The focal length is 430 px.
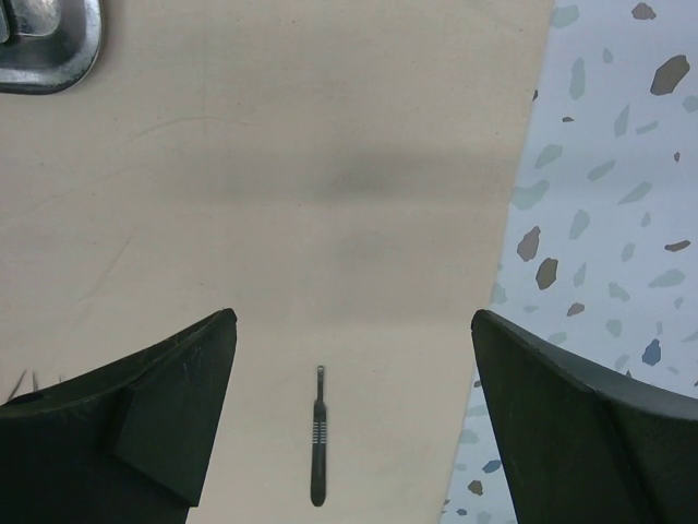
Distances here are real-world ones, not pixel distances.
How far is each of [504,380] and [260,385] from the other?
19.1 centimetres

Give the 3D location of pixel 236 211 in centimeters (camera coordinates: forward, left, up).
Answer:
(22.0, 6.2, 2.9)

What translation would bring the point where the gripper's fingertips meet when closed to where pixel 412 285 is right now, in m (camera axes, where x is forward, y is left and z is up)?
(0.095, -0.033, 0.008)

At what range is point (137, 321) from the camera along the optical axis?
0.810 feet

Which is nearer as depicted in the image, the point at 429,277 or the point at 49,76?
the point at 49,76

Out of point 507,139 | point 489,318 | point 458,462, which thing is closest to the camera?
point 489,318

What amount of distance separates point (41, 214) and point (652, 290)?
34.3cm

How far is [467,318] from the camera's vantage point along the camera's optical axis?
25.7 centimetres

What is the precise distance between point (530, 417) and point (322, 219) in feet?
0.49

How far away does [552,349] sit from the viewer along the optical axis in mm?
105

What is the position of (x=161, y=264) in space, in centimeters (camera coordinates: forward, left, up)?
(23.1, 10.6, 0.2)

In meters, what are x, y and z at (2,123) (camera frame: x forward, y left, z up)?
(0.196, 0.164, 0.067)

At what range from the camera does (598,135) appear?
0.697ft

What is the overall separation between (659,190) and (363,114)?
0.536 ft

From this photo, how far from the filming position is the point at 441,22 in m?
0.18

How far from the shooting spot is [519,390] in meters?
0.11

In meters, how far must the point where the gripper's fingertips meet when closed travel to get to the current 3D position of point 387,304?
0.10

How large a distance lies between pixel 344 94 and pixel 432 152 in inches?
1.99

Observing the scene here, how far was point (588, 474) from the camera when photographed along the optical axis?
0.07 meters

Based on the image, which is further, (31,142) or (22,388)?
(22,388)

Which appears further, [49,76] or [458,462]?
[458,462]

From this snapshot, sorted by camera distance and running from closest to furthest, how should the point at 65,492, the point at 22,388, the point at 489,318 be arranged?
the point at 65,492
the point at 489,318
the point at 22,388

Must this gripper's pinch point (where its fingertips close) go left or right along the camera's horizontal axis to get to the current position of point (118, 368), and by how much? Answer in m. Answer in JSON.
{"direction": "left", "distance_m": 0.051}

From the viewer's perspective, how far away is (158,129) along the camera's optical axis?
7.87 inches

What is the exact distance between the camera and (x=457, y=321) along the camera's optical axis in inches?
10.14

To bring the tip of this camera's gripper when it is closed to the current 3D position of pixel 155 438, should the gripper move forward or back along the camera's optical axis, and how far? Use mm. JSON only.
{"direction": "back", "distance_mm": 60}

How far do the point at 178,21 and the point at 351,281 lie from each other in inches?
5.79
